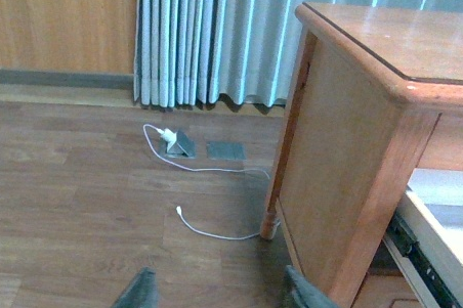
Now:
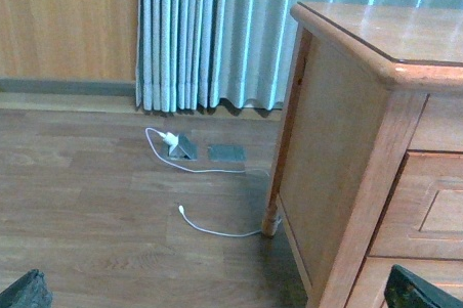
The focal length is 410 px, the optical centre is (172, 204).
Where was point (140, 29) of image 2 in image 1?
[139, 22]
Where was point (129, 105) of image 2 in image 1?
[127, 99]
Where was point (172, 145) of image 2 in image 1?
[170, 142]
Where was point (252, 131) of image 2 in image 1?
[252, 128]
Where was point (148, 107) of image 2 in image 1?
[146, 102]
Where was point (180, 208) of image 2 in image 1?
[178, 208]
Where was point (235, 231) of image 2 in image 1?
[232, 234]
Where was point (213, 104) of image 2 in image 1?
[212, 100]
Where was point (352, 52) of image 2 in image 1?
[361, 64]
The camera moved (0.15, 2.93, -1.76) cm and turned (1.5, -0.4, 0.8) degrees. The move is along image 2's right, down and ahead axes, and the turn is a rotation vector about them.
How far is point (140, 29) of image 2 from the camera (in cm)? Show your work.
Same point in image 1: (139, 22)
Lens distortion: small
Without the rotation = (139, 22) rotated by (-1.5, 0.4, -0.8) degrees = (140, 35)
Disparity in y = 35 - 29 = 6 px, too small to triangulate
Depth by eye ~ 140.9 cm
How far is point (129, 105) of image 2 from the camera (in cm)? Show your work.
Same point in image 1: (127, 99)
Lens distortion: small
Without the rotation = (127, 99) rotated by (-1.5, 0.4, -0.8) degrees = (129, 111)
Disparity in y = 111 - 105 = 6 px, too small to triangulate
Depth by eye ~ 166.8 cm
